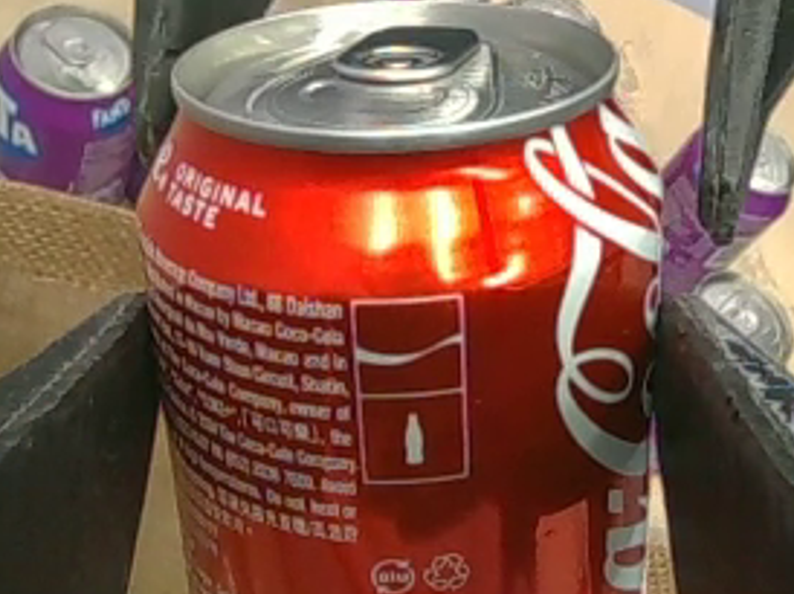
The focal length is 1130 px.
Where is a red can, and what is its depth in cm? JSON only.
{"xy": [398, 207], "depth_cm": 11.4}
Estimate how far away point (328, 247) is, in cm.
11.3
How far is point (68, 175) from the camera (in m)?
0.501
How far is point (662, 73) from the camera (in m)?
0.815
